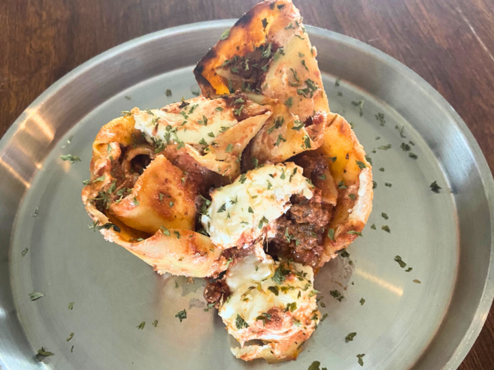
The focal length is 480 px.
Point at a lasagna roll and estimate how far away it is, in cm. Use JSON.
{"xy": [146, 203], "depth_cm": 22.8}
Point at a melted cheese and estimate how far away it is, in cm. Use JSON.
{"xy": [253, 204], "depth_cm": 23.2}
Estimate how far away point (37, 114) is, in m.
0.335
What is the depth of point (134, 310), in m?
0.286
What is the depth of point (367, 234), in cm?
30.4
